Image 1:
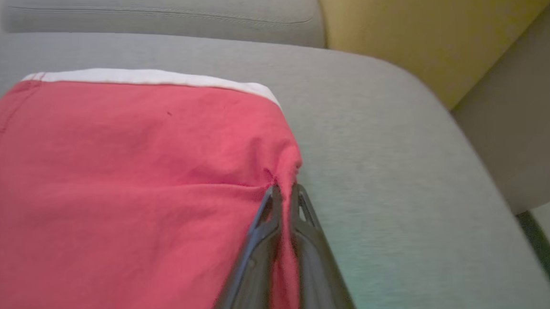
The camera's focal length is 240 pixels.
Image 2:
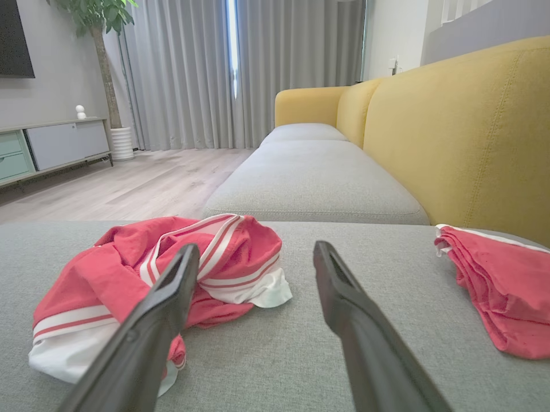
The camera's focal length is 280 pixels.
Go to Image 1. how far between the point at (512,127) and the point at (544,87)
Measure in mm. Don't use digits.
Seventy-seven millimetres
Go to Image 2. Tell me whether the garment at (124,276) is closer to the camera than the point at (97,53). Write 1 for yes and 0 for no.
1
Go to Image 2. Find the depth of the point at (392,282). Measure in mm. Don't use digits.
Three hundred twenty-one millimetres
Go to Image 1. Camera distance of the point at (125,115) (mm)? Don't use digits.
One hundred seventy-seven millimetres
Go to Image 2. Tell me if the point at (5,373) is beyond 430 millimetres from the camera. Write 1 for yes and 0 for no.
0
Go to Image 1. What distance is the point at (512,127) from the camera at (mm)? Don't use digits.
Four hundred three millimetres
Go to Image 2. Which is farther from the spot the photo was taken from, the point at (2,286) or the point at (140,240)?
The point at (2,286)
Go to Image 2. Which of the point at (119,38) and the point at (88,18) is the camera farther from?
The point at (119,38)
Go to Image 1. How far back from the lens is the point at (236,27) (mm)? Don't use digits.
Four hundred eighteen millimetres
